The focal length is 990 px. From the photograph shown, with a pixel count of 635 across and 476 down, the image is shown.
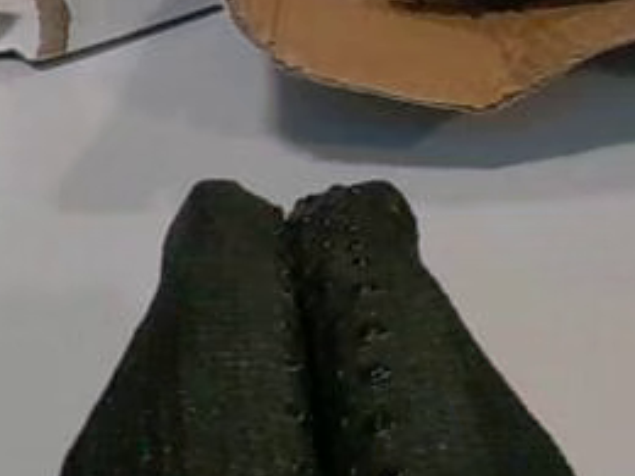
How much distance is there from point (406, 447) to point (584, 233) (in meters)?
0.136

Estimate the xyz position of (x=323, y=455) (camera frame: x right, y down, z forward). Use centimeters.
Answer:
(0.0, 1.4, 6.8)

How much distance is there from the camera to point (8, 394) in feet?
0.526

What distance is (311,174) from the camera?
21.2cm

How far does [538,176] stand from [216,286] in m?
0.143

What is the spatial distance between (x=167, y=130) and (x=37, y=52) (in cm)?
5.3

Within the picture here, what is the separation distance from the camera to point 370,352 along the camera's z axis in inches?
2.81

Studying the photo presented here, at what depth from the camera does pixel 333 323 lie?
0.249 feet

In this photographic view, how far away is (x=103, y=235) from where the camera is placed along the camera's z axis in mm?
197

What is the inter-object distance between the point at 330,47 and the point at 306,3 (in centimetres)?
2.8

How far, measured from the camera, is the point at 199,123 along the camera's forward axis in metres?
0.234

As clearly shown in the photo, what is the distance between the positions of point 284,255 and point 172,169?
0.135 meters

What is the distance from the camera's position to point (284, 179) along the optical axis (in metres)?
0.212

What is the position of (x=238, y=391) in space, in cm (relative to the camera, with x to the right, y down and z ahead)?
(-0.5, 1.0, 6.6)

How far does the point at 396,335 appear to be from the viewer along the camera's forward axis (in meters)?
0.073

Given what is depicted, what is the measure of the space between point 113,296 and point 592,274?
85 mm

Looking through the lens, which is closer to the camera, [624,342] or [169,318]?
[169,318]

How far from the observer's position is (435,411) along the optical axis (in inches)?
2.62

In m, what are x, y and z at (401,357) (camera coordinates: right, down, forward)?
(0.006, 0.008, 0.071)
